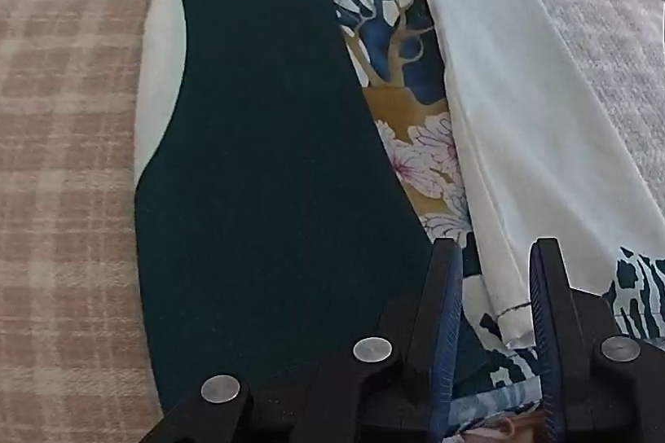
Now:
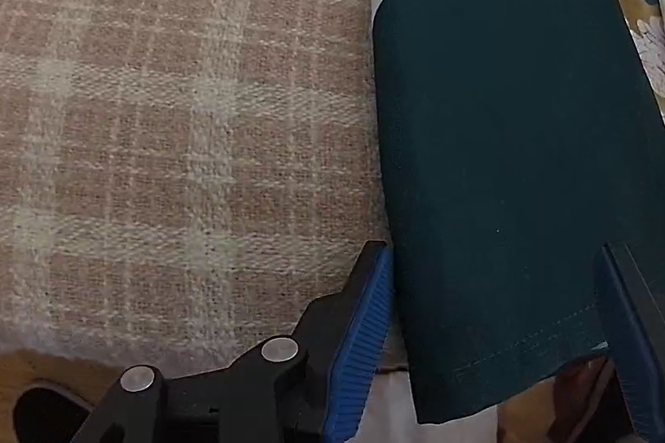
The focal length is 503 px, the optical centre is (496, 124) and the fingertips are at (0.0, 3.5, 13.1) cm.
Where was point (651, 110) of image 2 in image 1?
[406, 219]
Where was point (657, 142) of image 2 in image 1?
[411, 250]
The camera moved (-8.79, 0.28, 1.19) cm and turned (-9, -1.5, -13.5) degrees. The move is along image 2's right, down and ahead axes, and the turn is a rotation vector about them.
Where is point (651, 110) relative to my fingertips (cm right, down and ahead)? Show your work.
Same point in image 1: (406, 219)
Lens distortion: small
With the camera's turn undone = (406, 219) rotated by (9, 1.5, 13.5) degrees = (410, 118)
Disparity in x = 410 - 651 = -241 px
Pixels from centre = 410 - 496 = -86 px
Depth = (focal length * move right - pixels from centre * move ahead) / disparity = (503 * (-8.79) - (-86) * 1.19) / (-241) = (-4421.37 - (-102.34)) / (-241) = -4319.03 / (-241) = 17.9 cm
Right of the camera ~ 5.7 cm
Down from the camera ~ -0.5 cm
Offset = (right, down, depth) - fingertips = (5.7, -0.5, 17.9) - (0.0, 3.5, 13.1) = (5.7, -4.0, 4.8) cm
Between the fingers? no
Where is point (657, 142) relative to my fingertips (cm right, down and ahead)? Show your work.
Same point in image 1: (411, 250)
Lens distortion: small
With the camera's turn undone = (411, 250) rotated by (9, 1.5, 13.5) degrees = (409, 148)
Disparity in x = 409 - 657 = -248 px
Pixels from centre = 409 - 496 = -87 px
Depth = (focal length * move right - pixels from centre * move ahead) / disparity = (503 * (-8.79) - (-87) * 1.19) / (-248) = (-4421.37 - (-103.53)) / (-248) = -4317.84 / (-248) = 17.4 cm
Right of the camera ~ 5.8 cm
Down from the camera ~ 0.7 cm
Offset = (right, down, depth) - fingertips = (5.8, 0.7, 17.4) - (0.0, 3.5, 13.1) = (5.8, -2.8, 4.3) cm
Between the fingers? no
